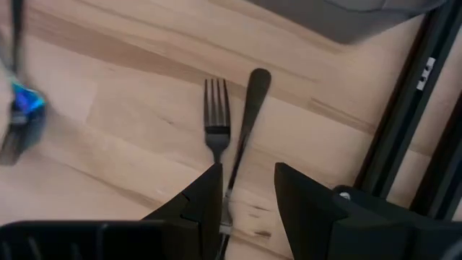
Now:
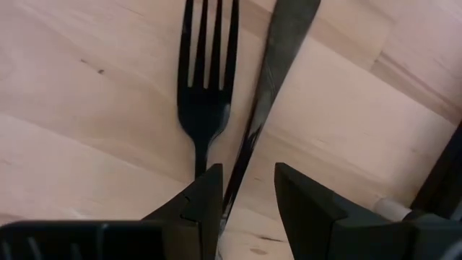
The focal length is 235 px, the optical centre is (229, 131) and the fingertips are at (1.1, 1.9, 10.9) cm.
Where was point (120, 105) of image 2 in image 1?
[179, 137]
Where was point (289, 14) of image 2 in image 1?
[255, 87]
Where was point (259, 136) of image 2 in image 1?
[246, 149]
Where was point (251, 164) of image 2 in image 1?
[242, 163]
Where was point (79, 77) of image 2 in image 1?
[160, 126]
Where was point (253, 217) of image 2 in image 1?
[247, 193]
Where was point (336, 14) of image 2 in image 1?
[282, 83]
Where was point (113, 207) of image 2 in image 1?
[175, 187]
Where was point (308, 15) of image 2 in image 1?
[265, 86]
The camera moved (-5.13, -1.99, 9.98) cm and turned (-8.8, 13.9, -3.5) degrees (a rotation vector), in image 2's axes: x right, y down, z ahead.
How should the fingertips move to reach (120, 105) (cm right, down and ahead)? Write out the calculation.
In image 1: (179, 137)
Lens distortion: small, but the point shifts too little to triangulate reliably
Depth ~ 10.5 cm
Right of the camera = (x - centre x) * depth / focal length = (120 - 229) * 10.5 / 235 = -4.9 cm
Down from the camera = (y - centre y) * depth / focal length = (105 - 131) * 10.5 / 235 = -1.2 cm
Offset = (right, down, depth) - fingertips = (-4.9, -1.2, 10.5) - (1.1, 1.9, 10.9) = (-6.0, -3.1, -0.4) cm
Would the fingertips close on that exact spot? no
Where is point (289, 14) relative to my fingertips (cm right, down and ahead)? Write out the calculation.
In image 1: (255, 87)
Lens distortion: small
With the camera's turn undone = (255, 87) rotated by (8.8, -13.9, 3.5) degrees = (201, 48)
Parallax in x = 201 - 289 = -88 px
Pixels from centre = 201 - 229 = -28 px
Depth = (focal length * move right - pixels from centre * move ahead) / parallax = (235 * (-5.13) - (-28) * 9.98) / (-88) = (-1205.55 - (-279.44)) / (-88) = -926.11 / (-88) = 10.5 cm
Right of the camera = (x - centre x) * depth / focal length = (289 - 229) * 10.5 / 235 = 2.7 cm
Down from the camera = (y - centre y) * depth / focal length = (14 - 131) * 10.5 / 235 = -5.2 cm
Offset = (right, down, depth) - fingertips = (2.7, -5.2, 10.5) - (1.1, 1.9, 10.9) = (1.6, -7.1, -0.4) cm
Would the fingertips close on that exact spot? no
